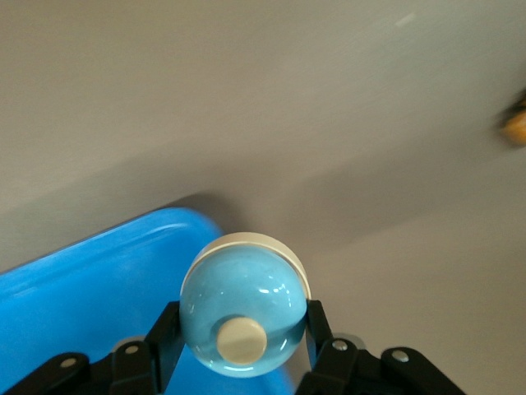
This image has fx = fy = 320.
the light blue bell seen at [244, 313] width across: 5.4 cm.
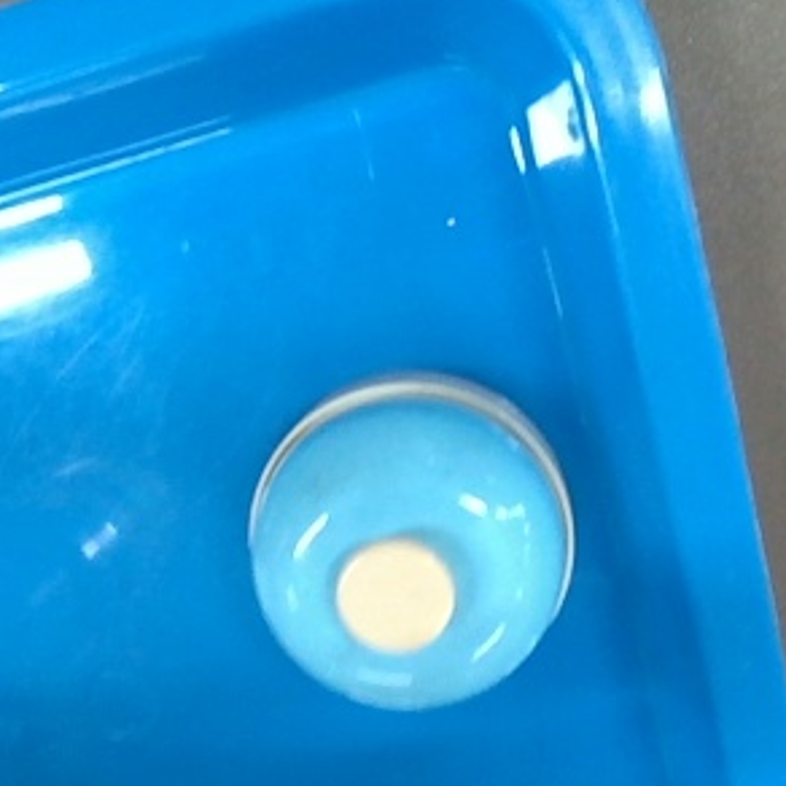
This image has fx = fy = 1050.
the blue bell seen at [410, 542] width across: 5.8 cm.
